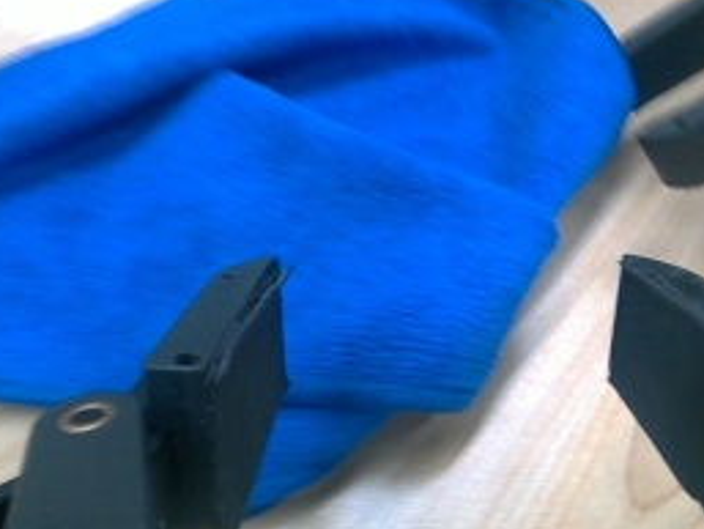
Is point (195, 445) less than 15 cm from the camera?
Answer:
yes
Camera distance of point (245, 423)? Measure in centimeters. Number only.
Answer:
8.0
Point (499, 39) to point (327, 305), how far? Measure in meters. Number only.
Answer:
0.145
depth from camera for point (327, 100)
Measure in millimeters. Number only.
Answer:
216
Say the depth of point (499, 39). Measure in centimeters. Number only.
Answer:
23.3
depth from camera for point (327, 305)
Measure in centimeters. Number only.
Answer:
15.0
